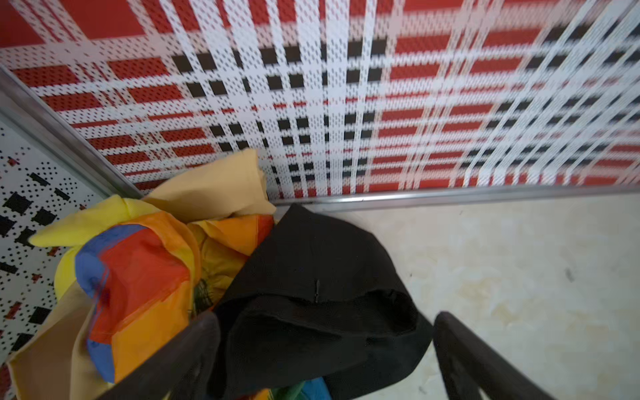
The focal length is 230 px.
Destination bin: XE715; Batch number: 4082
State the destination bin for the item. XE715
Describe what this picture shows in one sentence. A pile of crumpled fabric items in black, tan, yellow, orange and other bright colours lies in the corner of a pale-bottomed container with red, white and black patterned sides, with dark gripper fingers blurred at the bottom edge.
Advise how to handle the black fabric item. Pinch a raised fold of it gently and lift slowly so it doesn't drag the other fabrics along.
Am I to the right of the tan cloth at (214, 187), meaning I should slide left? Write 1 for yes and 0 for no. 1
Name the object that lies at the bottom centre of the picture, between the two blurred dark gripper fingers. It is a crumpled piece of black fabric.
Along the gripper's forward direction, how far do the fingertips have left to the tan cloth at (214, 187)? Counting only the direction the gripper points, the tan cloth at (214, 187) is ahead of the jaw tips by 216 mm.
